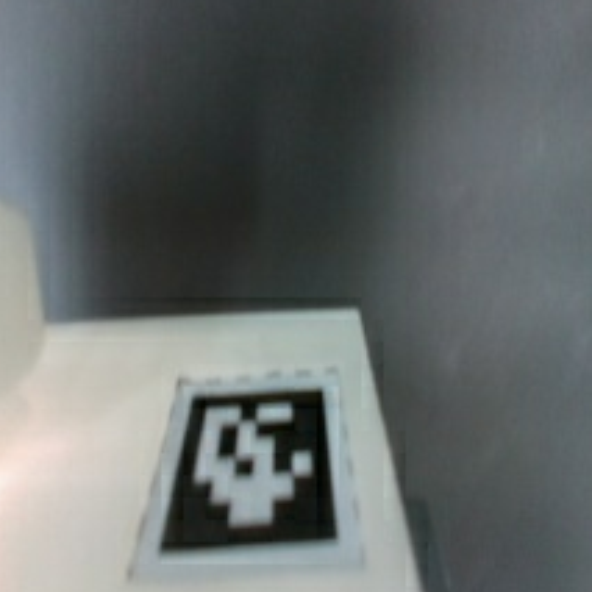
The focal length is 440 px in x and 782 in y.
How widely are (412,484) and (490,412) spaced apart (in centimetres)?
2.8

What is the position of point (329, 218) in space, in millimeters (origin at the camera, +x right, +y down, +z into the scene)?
(10, -13, 126)

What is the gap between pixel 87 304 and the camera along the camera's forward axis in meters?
0.13

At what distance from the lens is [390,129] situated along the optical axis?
4.78 inches

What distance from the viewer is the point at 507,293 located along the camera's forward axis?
13.4 cm

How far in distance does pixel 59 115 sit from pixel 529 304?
0.14 meters

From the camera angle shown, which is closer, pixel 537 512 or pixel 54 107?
pixel 54 107

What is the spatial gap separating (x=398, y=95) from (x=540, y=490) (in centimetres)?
9.3

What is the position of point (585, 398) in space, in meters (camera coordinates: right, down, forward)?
(0.095, 0.019, 0.144)

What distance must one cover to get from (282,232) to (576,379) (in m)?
0.10

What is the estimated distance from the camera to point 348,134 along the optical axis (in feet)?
0.40

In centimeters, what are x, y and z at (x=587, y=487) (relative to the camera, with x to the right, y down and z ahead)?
(10.1, 3.7, 15.1)

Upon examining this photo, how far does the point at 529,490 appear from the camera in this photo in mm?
150

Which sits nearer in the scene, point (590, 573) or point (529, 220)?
point (529, 220)

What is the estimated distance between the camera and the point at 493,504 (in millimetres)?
151

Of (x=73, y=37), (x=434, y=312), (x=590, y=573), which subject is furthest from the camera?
(x=590, y=573)

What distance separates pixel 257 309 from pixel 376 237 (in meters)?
0.04

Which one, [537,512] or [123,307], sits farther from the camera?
[537,512]

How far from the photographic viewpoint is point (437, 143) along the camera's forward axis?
0.12 m

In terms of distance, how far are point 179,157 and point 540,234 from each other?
0.11 meters

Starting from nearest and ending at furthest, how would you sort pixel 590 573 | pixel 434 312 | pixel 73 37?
pixel 73 37
pixel 434 312
pixel 590 573

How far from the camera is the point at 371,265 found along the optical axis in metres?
0.13

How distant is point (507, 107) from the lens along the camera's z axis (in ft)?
0.40
